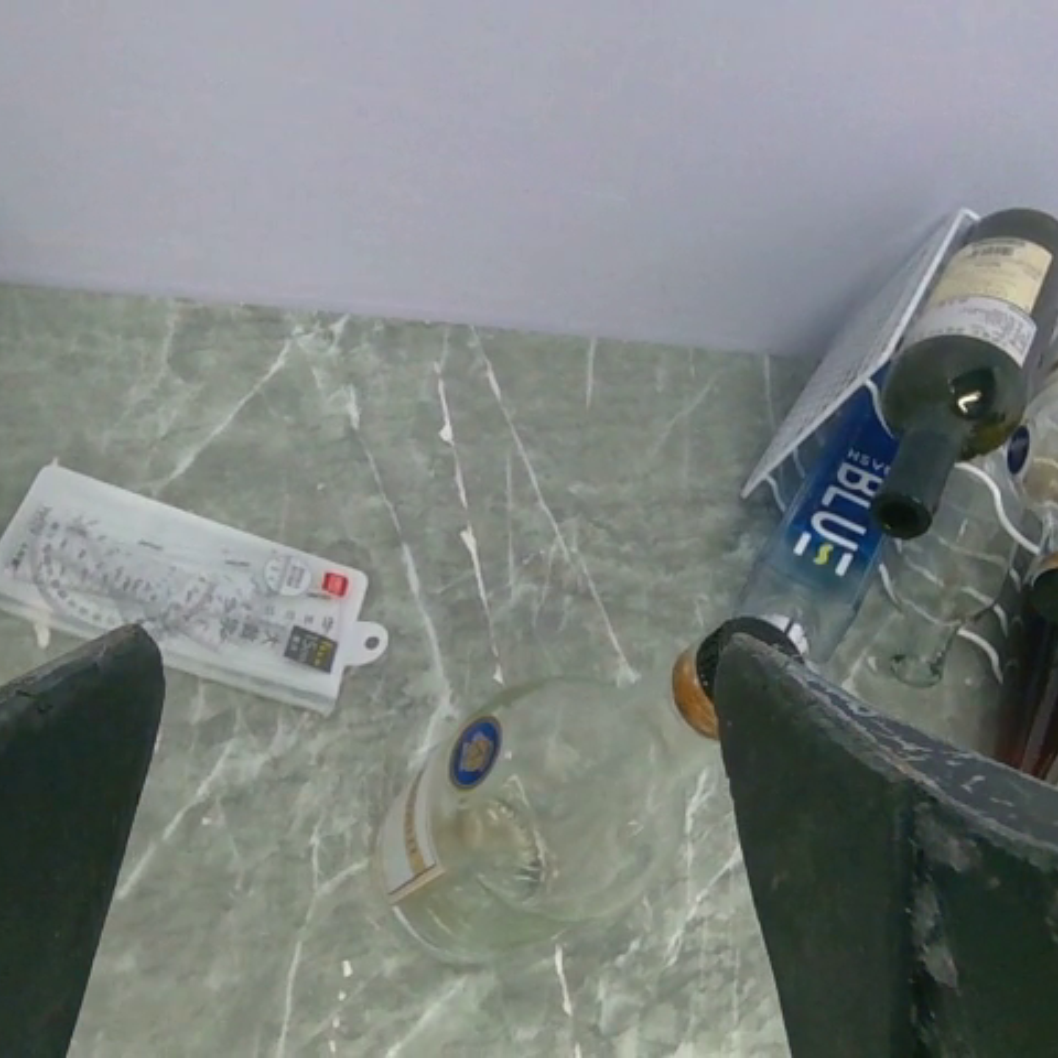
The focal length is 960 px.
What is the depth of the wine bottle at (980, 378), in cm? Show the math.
Actual size ≈ 6.8 cm
Opposite edges: (902, 349), (1026, 396)
Apparent size = √((1026 - 902)² + (396 - 349)²) = 133 px
Distance = focal length · actual size / apparent size = 960 · 6.8 / 133 = 49.1 cm
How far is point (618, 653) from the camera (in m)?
0.543
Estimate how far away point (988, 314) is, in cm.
51.7
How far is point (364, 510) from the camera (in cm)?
53.3
